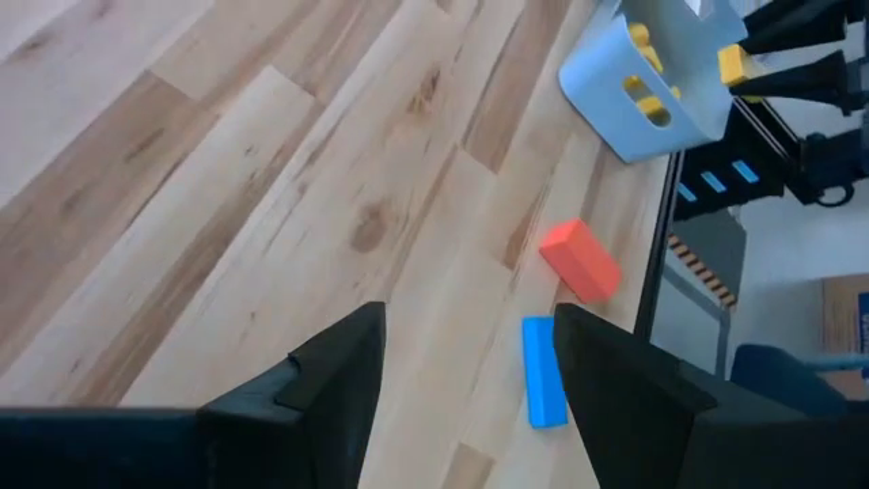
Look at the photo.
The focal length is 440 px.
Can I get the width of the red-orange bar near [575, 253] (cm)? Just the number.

3.9

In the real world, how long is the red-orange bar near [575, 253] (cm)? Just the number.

6.8

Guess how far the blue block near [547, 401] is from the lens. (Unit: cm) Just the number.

30.7

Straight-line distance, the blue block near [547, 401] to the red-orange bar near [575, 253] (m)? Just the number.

0.110

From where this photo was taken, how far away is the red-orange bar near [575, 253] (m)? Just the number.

0.332

